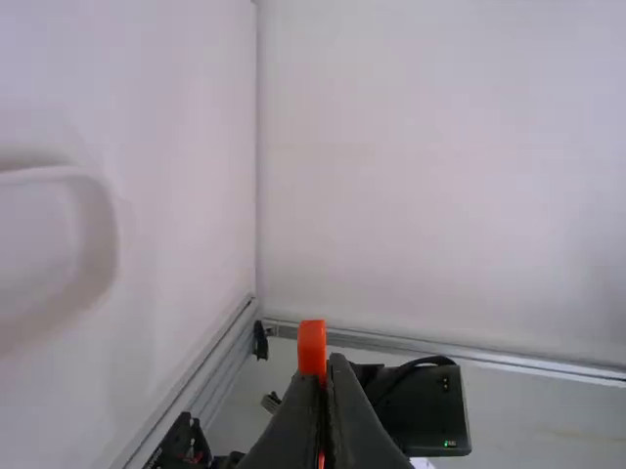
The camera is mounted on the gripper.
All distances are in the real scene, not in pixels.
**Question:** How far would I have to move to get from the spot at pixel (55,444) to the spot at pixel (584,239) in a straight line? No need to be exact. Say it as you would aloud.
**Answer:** one thousand thirty-three millimetres

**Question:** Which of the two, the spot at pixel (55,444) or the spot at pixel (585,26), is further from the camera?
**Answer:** the spot at pixel (585,26)

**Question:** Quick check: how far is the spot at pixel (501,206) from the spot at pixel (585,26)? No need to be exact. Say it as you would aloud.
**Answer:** three hundred ninety-one millimetres

